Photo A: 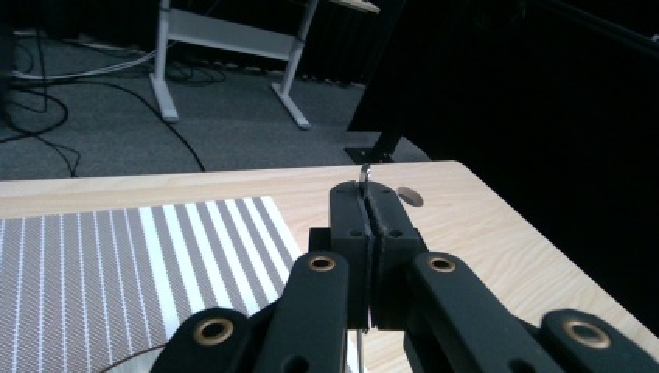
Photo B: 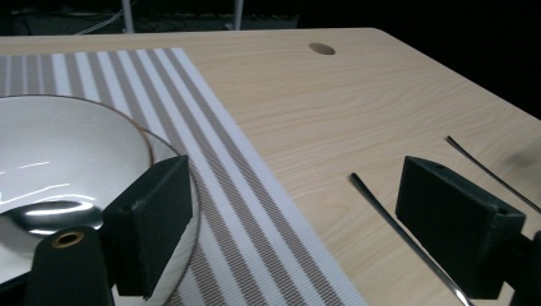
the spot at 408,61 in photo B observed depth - 53 centimetres
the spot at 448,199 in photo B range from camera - 8 centimetres
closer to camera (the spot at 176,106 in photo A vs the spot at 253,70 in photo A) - the spot at 176,106 in photo A
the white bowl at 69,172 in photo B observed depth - 17 centimetres
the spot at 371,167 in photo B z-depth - 29 centimetres
